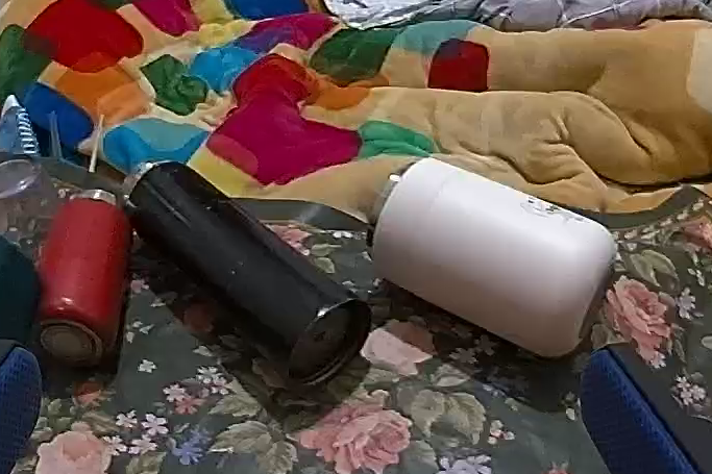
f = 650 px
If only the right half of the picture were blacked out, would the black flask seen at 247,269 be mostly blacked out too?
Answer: No.
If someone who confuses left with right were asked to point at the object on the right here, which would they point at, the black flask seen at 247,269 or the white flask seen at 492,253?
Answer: The black flask.
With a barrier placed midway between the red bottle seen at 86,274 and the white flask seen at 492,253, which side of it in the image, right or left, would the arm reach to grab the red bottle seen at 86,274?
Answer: Left.
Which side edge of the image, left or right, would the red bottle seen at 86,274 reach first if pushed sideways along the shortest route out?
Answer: Left.
